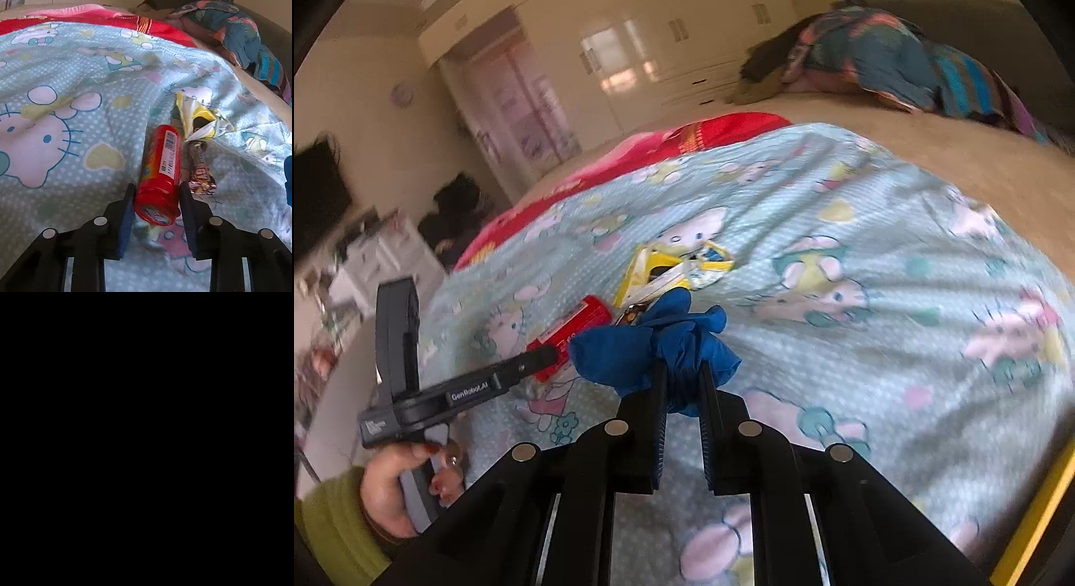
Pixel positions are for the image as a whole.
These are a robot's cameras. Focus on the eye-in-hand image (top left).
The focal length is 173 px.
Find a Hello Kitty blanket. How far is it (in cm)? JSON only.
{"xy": [43, 105], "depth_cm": 13.8}
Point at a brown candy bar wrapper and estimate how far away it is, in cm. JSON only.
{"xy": [200, 169], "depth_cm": 17.0}
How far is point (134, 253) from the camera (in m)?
0.090
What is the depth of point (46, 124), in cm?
12.5
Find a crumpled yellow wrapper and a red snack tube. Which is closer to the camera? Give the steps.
Crumpled yellow wrapper: pixel (200, 118), depth ≈ 22.4 cm
Red snack tube: pixel (159, 174), depth ≈ 11.7 cm
Compare the depths: 11.7 < 22.4
Closer to the camera: red snack tube
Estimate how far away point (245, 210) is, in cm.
15.4
